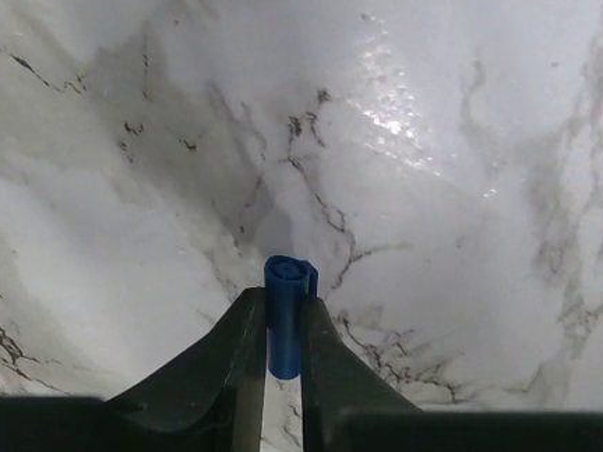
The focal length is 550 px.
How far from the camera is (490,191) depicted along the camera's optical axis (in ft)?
0.52

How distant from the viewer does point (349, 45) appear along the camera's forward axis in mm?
127

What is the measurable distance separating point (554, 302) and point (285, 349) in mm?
102

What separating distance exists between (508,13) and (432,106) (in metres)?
0.03

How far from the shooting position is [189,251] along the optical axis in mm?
156

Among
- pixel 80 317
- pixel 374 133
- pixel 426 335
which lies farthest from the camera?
pixel 426 335

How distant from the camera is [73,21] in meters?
0.12

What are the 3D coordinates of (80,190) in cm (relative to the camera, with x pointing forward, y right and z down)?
(13.9, -5.6, -0.9)

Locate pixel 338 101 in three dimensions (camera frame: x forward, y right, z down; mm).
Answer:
(135, 9, -30)

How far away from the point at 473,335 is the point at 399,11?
120mm

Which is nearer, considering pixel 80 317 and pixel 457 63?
pixel 457 63

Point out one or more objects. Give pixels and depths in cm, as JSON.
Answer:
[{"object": "small blue cap", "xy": [286, 282], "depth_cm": 13.9}]

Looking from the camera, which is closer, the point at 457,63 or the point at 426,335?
the point at 457,63

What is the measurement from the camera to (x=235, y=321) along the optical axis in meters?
0.12

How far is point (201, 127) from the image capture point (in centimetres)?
13.4

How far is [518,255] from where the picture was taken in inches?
6.88

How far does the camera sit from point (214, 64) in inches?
4.94

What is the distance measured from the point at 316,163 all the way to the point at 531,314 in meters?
0.10
